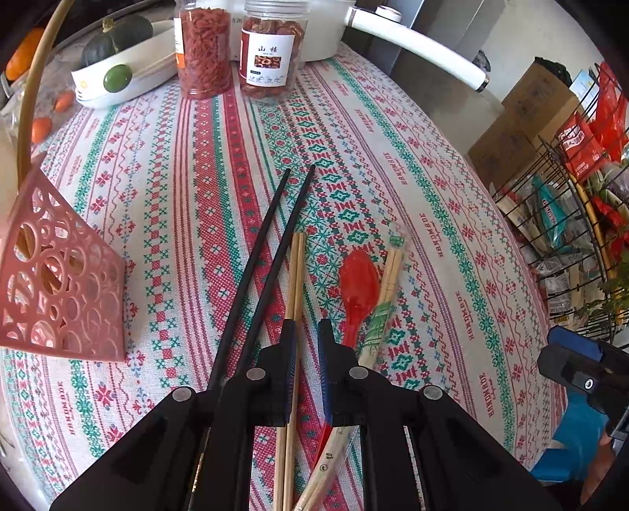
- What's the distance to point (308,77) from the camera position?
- 24.6 centimeters.
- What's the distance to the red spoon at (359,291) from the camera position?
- 14.8 centimeters.
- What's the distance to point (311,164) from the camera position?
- 18.8 centimeters.
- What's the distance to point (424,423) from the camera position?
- 5.4 centimeters.
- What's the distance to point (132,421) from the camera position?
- 9.5 centimeters.
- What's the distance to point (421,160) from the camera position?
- 21.8 centimeters.
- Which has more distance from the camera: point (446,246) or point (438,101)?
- Point (438,101).
